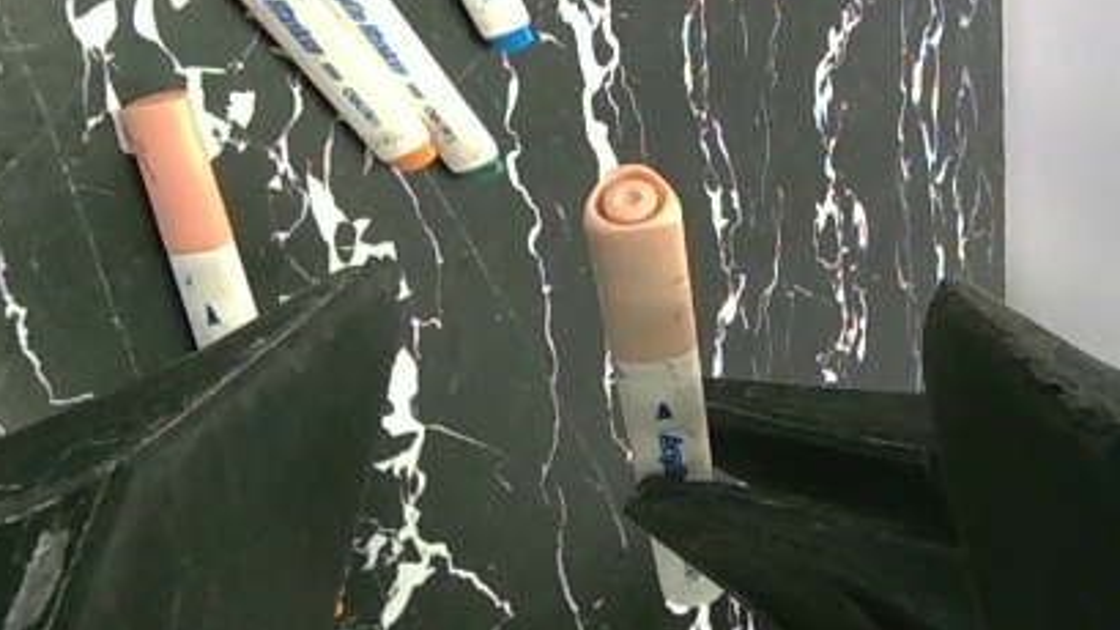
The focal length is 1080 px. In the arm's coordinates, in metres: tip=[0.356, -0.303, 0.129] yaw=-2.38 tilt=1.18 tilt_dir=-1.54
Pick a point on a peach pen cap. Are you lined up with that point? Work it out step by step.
Peach pen cap: at (165, 132)
Spot straight below the gripper: (651, 297)
Error right in the picture ≈ -0.005 m
Error up in the picture ≈ 0.019 m
Picture right, in the arm's axes = (cos(yaw), sin(yaw)) = (cos(-2.38), sin(-2.38)) = (-0.724, -0.690)
Picture up, in the arm's axes = (-sin(yaw), cos(yaw)) = (0.690, -0.724)
Move = error right × picture right + error up × picture up = -0.005 × (-0.724, -0.690) + 0.019 × (0.690, -0.724) = (0.017, -0.010) m
New position = tip + move = (0.356, -0.303) + (0.017, -0.010) = (0.373, -0.313) m
Distance to move = √(0.017² + (-0.010)²) = 0.01972 m
Lined up (within 0.02 m)? 0.01972 < 0.02, so yes
